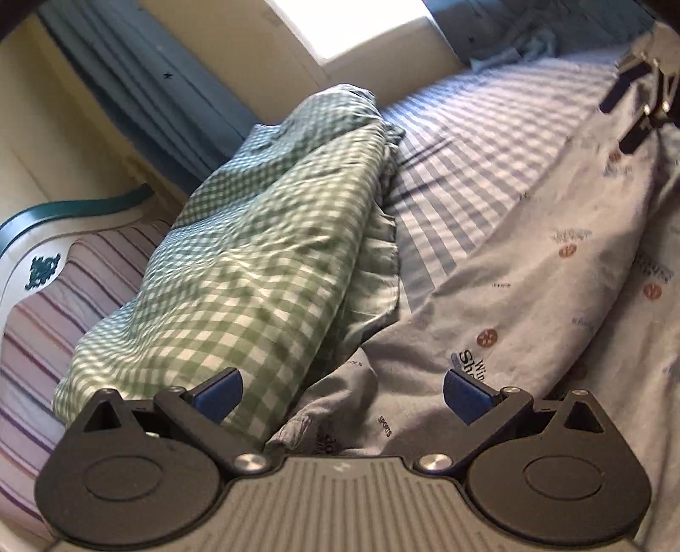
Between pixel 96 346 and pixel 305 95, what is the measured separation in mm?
1136

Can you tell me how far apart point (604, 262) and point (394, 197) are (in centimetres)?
35.3

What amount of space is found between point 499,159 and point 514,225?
0.170 metres

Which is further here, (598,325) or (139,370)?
(139,370)

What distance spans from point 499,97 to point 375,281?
607 mm

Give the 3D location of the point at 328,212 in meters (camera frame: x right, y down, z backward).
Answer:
(-0.017, -0.092, -0.346)

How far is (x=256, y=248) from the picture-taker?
335 millimetres

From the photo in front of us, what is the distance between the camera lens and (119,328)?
403 millimetres

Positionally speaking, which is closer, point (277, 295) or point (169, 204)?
point (277, 295)

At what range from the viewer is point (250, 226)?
1.339 ft

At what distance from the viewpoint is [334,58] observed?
96.1 centimetres

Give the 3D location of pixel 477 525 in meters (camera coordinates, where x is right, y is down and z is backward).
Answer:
(0.023, 0.040, -0.040)

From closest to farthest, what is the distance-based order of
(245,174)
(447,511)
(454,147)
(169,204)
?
(447,511)
(454,147)
(245,174)
(169,204)

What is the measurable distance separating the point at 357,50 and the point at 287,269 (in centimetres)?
113.1

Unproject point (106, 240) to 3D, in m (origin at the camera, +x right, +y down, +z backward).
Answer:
(-0.763, -0.172, -0.791)

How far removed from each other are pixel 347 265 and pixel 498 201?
0.203 metres

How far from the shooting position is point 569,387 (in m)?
0.151

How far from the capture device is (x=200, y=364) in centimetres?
18.5

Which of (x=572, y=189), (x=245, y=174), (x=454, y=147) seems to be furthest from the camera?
(x=245, y=174)

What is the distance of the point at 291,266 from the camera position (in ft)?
0.941

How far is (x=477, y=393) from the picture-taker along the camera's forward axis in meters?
0.106

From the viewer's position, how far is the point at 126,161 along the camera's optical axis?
1058 millimetres

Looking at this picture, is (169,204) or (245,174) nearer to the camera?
(245,174)
